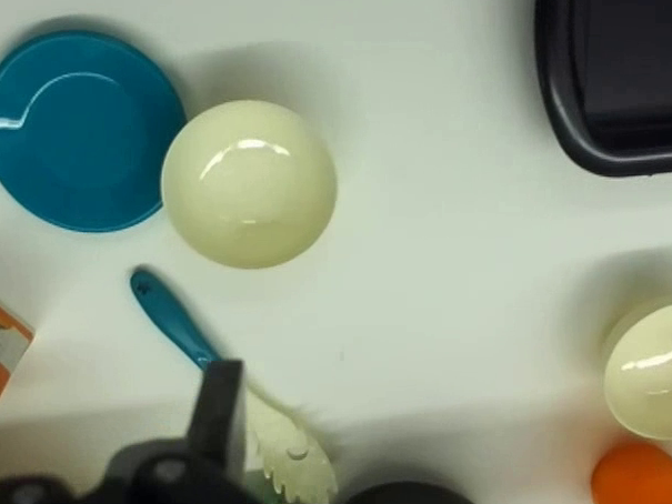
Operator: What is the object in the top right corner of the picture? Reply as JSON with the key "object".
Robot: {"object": "black tray"}
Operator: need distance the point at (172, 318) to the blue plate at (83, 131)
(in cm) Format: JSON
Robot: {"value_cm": 10.5}
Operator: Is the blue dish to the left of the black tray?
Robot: Yes, the blue dish is to the left of the black tray.
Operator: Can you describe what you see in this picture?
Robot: I see a white surface from above with a blue dish, two cream bowls, a black tray, a serrated utensil with a teal handle, an orange object and part of my dark gripper.
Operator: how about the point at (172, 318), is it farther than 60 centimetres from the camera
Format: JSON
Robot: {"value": false}
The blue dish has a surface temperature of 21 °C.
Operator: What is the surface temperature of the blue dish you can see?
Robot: 21 °C
